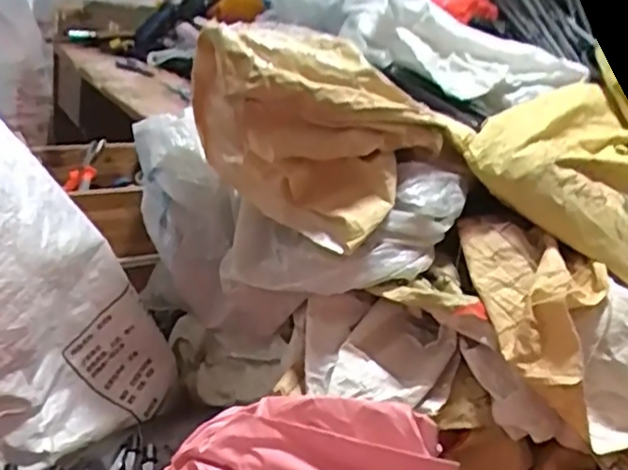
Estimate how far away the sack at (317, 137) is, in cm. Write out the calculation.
Edge pixels: (197, 38), (393, 205)
Real span ≈ 28.7 cm
Span in the image = √((393 - 197)² + (205 - 38)²) = 257 px
Focal length ≈ 660 px
Depth = focal length · real span / span in the image = 660 · 28.7 / 257 = 73.7 cm
